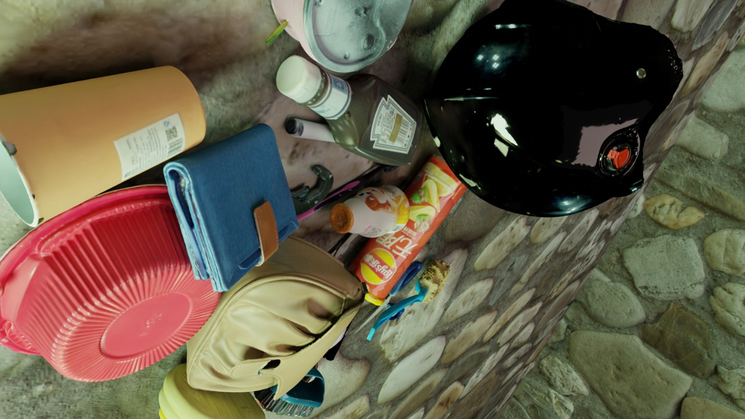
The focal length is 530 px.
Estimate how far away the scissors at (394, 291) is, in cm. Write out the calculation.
Opposite edges: (420, 262), (356, 333)
Real size across the view ≈ 16.4 cm
Size in the image = √((420 - 356)² + (333 - 262)²) = 96 px
Depth = focal length × real size / size in the image = 530 × 16.4 / 96 = 90.5 cm
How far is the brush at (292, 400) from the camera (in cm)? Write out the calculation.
Opposite edges: (260, 406), (324, 379)
Real size across the view ≈ 9.9 cm
Size in the image = √((324 - 260)² + (406 - 379)²) = 69 px
Depth = focal length × real size / size in the image = 530 × 9.9 / 69 = 76.0 cm
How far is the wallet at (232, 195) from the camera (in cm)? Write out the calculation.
Opposite edges: (188, 155), (229, 289)
Real size across the view ≈ 11.6 cm
Size in the image = √((229 - 188)² + (289 - 155)²) = 140 px
Depth = focal length × real size / size in the image = 530 × 11.6 / 140 = 43.9 cm
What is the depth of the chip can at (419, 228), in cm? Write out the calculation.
Opposite edges: (455, 177), (365, 299)
Real size across the view ≈ 21.2 cm
Size in the image = √((455 - 365)² + (299 - 177)²) = 152 px
Depth = focal length × real size / size in the image = 530 × 21.2 / 152 = 73.9 cm
